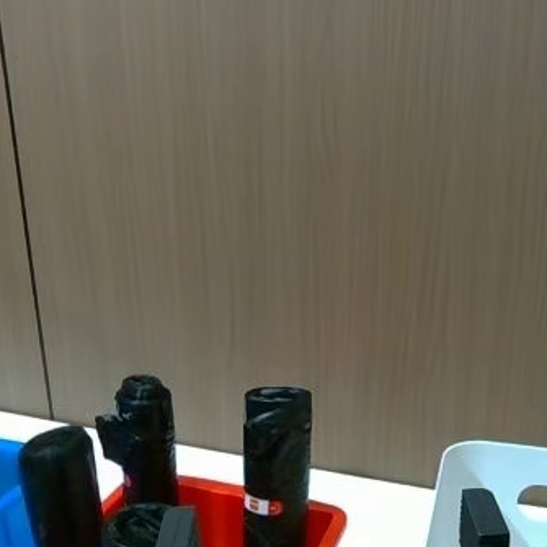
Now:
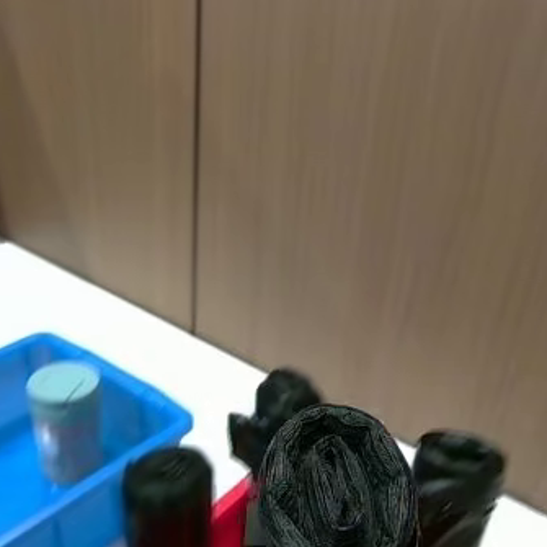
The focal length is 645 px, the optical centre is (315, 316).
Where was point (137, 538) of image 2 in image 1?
[39, 499]
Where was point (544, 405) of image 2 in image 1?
[353, 387]
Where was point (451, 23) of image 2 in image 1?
[215, 117]
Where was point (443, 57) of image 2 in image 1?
[215, 142]
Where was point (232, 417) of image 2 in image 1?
[100, 419]
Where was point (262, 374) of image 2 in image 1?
hidden
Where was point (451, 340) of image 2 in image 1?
[272, 356]
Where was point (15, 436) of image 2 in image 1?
out of view
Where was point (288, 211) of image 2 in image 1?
[119, 285]
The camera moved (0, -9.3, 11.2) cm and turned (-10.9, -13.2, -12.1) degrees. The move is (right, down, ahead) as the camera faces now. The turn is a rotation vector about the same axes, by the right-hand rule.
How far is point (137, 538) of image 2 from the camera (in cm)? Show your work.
Same point in image 1: (39, 499)
Lens distortion: small
Corrected for the turn = (39, 499) rotated by (10.9, 13.2, 12.1) degrees = (190, 323)
Shift in y = 323 - 538 = -215 px
Pixels from centre = 323 - 316 = 7 px
Depth = (focal length * move down - pixels from centre * move ahead) / shift = (645 * (-9.3) - 7 * 11.2) / (-215) = (-5998.5 - 78.4) / (-215) = -6076.9 / (-215) = 28.3 cm
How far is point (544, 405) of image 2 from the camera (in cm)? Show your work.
Same point in image 1: (353, 387)
Lens distortion: small
Corrected for the turn = (353, 387) rotated by (10.9, 13.2, 12.1) degrees = (502, 287)
Shift in y = 287 - 405 = -118 px
Pixels from centre = 287 - 316 = -29 px
Depth = (focal length * move down - pixels from centre * move ahead) / shift = (645 * (-9.3) - (-29) * 11.2) / (-118) = (-5998.5 - (-324.8)) / (-118) = -5673.7 / (-118) = 48.1 cm
